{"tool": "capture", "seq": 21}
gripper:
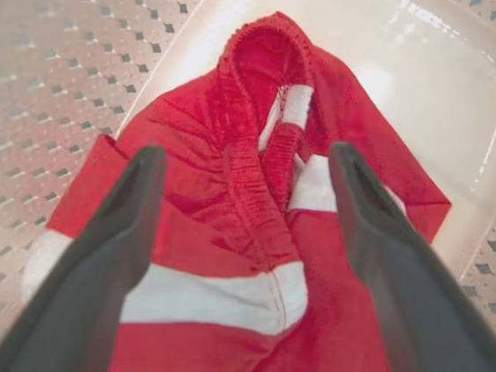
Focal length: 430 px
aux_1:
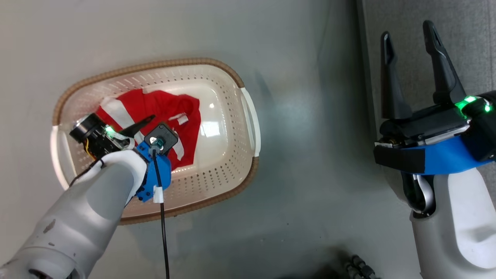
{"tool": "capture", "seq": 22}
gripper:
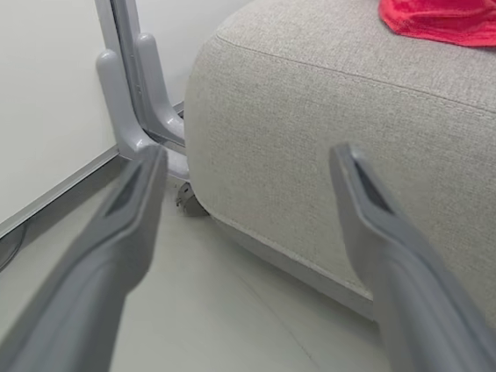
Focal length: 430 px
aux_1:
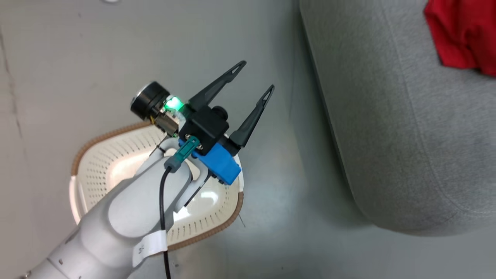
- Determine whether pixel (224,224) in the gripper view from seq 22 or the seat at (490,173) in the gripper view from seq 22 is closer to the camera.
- The seat at (490,173) in the gripper view from seq 22
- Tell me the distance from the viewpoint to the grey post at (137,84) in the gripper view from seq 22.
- Approximately 70.9 cm
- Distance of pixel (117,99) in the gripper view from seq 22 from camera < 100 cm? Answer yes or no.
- Yes
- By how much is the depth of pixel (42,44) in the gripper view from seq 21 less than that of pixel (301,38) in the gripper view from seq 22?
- 22.1 cm
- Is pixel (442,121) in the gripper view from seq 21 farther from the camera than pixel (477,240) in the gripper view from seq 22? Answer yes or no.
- No
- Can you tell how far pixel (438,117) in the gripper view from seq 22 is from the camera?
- Approximately 30.8 cm
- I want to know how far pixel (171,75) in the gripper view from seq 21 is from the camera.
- Approximately 22.2 cm
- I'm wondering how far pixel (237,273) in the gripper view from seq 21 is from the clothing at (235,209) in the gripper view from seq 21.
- Approximately 2.1 cm
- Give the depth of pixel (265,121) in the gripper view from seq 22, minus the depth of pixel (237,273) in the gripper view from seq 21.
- 26.0 cm
